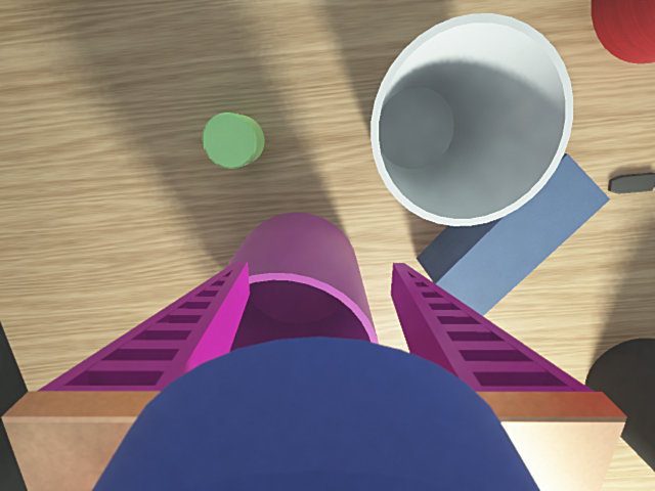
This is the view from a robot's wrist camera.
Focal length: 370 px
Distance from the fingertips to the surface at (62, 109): 220 millimeters.
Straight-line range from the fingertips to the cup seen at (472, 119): 149 millimeters.
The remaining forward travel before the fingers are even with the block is 88 millimeters.
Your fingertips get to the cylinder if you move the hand 50 millimeters left, 37 millimeters up and 106 millimeters forward.
